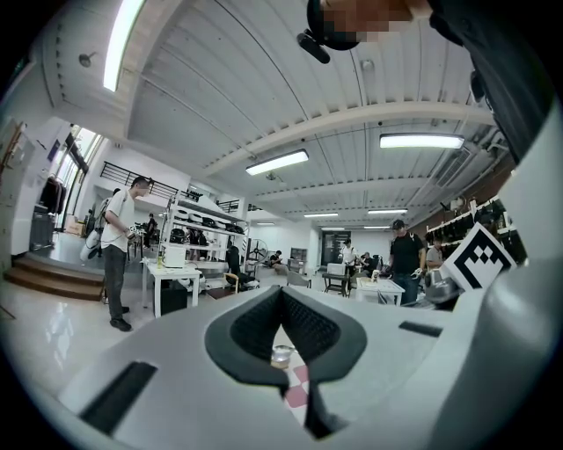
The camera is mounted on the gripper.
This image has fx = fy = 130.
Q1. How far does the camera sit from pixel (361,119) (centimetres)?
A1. About 121.2 cm.

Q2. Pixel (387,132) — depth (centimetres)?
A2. About 142.1 cm.

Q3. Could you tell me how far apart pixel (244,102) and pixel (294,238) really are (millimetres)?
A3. About 4626 mm.

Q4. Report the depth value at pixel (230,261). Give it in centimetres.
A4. About 269.1 cm.

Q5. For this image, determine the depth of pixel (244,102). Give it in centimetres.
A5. About 131.6 cm.

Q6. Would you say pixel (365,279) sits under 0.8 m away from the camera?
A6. No.

